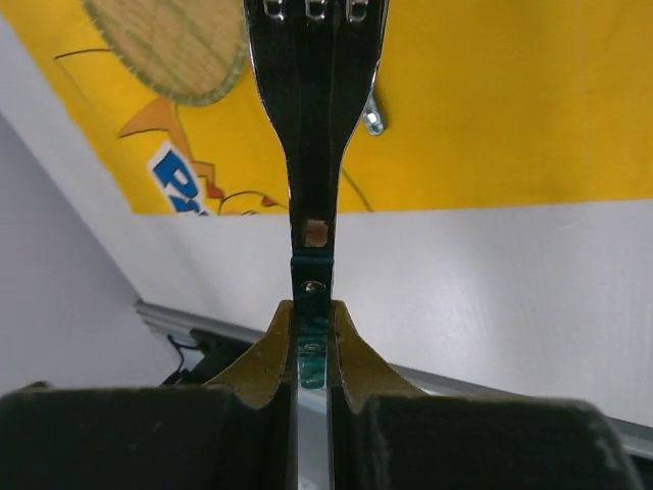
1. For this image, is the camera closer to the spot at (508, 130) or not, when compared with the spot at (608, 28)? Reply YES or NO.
NO.
